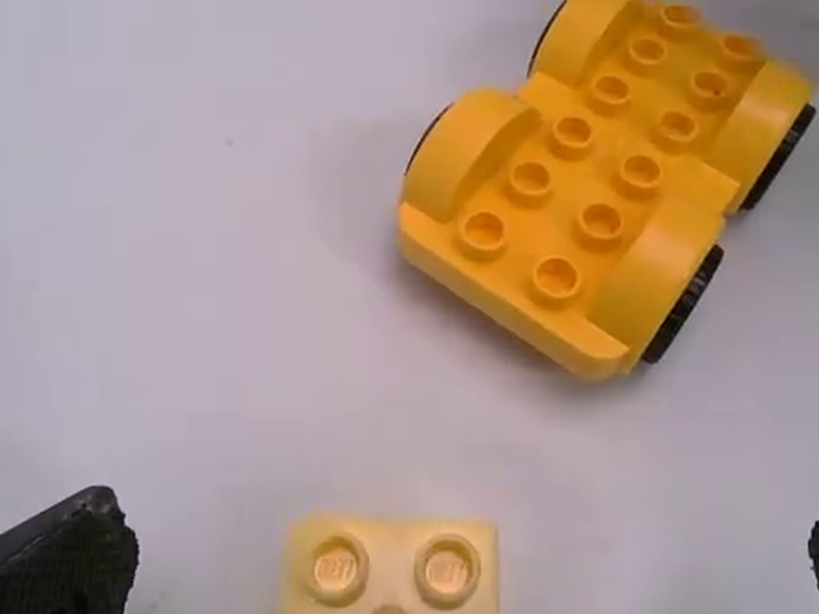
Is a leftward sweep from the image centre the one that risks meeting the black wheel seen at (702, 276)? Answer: No.
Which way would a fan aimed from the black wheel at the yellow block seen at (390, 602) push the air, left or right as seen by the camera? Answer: Left.
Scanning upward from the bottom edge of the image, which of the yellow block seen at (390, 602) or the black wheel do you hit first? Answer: The yellow block.
